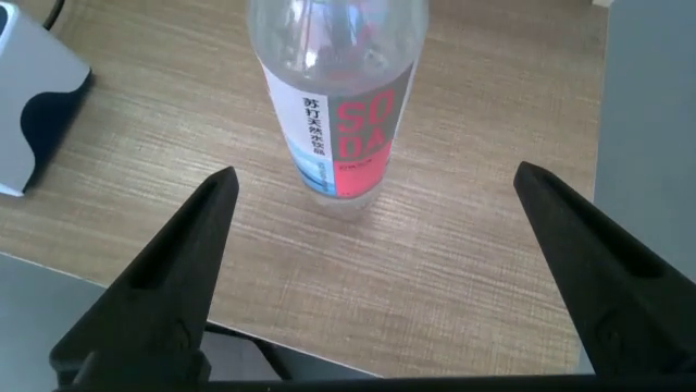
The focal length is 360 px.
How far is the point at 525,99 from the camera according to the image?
277 mm

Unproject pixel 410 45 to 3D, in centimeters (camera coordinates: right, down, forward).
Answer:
(1.9, -4.3, 10.3)

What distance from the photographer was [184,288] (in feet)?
0.256

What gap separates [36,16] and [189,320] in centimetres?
35.2

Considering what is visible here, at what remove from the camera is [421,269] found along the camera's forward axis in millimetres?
236

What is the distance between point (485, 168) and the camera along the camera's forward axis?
10.19 inches

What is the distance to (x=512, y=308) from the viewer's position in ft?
0.749

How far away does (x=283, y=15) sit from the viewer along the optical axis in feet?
0.317

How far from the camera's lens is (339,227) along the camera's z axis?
24.4cm

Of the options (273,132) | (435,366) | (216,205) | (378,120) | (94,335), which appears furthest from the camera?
(273,132)

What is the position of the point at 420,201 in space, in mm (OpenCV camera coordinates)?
(52, 6, 250)

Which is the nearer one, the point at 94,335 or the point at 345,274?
the point at 94,335

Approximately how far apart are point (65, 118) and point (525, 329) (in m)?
0.351

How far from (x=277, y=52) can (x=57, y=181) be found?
0.241 m

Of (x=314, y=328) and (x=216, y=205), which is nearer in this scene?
(x=216, y=205)

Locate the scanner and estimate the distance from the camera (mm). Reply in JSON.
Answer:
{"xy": [32, 98], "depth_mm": 229}

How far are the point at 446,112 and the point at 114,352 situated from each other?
0.846ft

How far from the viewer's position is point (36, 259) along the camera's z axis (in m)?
0.236

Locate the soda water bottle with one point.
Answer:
[338,88]
